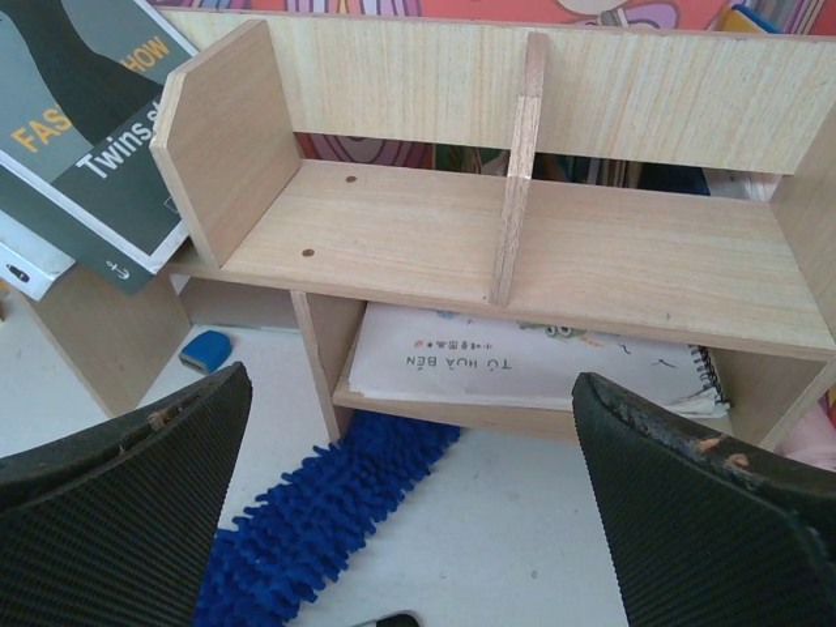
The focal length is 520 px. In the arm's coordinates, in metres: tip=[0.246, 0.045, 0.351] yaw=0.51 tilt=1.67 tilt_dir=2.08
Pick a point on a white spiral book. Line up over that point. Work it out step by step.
White spiral book: pixel (425, 355)
Going straight down, the gripper lands at: (417, 527)
Gap right in the image ≈ 0.001 m
Gap up in the image ≈ 0.191 m
Image right, in the arm's axes = (cos(yaw), sin(yaw)) = (cos(0.51), sin(0.51)) = (0.873, 0.488)
Image up, in the arm's axes = (-sin(yaw), cos(yaw)) = (-0.488, 0.873)
Move = gap right · image right + gap up · image up = 0.001 · (0.873, 0.488) + 0.191 · (-0.488, 0.873) = (-0.092, 0.167) m
Goal = tip + move = (0.246, 0.045) + (-0.092, 0.167) = (0.154, 0.212) m
Distance to move = √((-0.092)² + 0.167²) = 0.191 m
Lined up already (within 0.02 m)? 0.191 ≥ 0.02, so no
